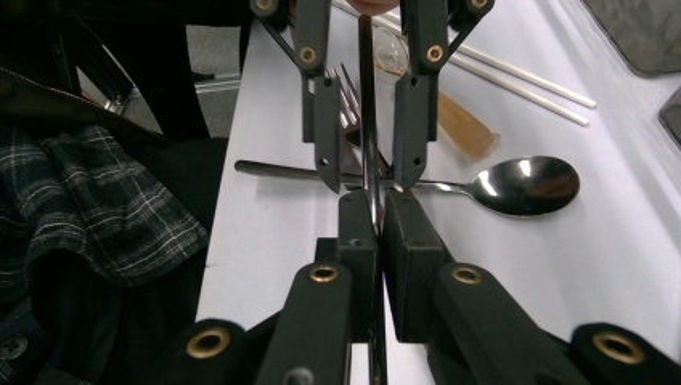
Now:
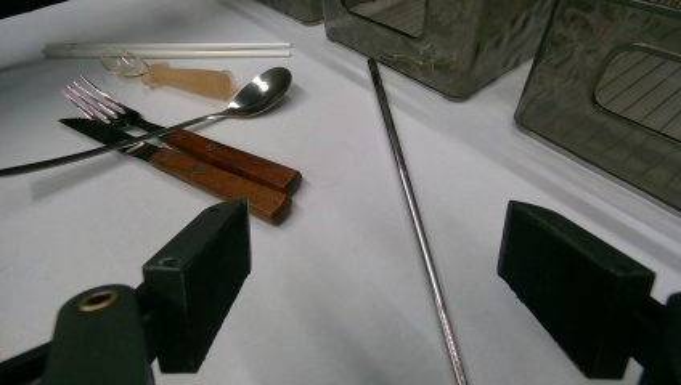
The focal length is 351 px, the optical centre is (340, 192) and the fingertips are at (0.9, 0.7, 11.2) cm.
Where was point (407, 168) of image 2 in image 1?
out of view
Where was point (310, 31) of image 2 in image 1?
[635, 86]
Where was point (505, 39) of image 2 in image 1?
out of view
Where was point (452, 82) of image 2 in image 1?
out of view
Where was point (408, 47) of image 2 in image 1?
out of view
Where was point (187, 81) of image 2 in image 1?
[445, 116]
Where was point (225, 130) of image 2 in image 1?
[455, 213]
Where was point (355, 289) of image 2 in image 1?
out of view
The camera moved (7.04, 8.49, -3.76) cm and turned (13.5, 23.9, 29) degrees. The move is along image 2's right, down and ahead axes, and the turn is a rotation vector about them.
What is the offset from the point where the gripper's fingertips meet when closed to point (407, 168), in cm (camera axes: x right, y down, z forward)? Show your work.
Same point in image 1: out of view, so can't triangulate
Depth ≈ 19.3 cm
Right of the camera = (x - centre x) * depth / focal length = (407 - 340) * 19.3 / 351 = 3.7 cm
Down from the camera = (y - centre y) * depth / focal length = (168 - 192) * 19.3 / 351 = -1.3 cm
Offset = (right, down, depth) - fingertips = (3.7, -1.3, 19.3) - (0.9, 0.7, 11.2) = (2.8, -2.0, 8.1) cm
If I closed now, would that point be between the fingertips? no
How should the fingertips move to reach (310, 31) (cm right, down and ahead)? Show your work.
Same point in image 1: (635, 86)
Lens distortion: small
With the camera's turn undone = (635, 86) rotated by (-13.5, -23.9, -29) degrees = (390, 113)
Parallax in y = 113 - 31 = 82 px
Pixels from centre = 113 - 192 = -79 px
Depth = (focal length * move down - pixels from centre * move ahead) / parallax = (351 * 8.49 - (-79) * (-3.76)) / 82 = (2979.99 - 297.04) / 82 = 2682.95 / 82 = 32.7 cm
Right of the camera ≈ -2.8 cm
Down from the camera ≈ -15.2 cm
Offset = (right, down, depth) - fingertips = (-2.8, -15.2, 32.7) - (0.9, 0.7, 11.2) = (-3.7, -15.9, 21.5) cm
If I closed now, would that point be between the fingertips? no
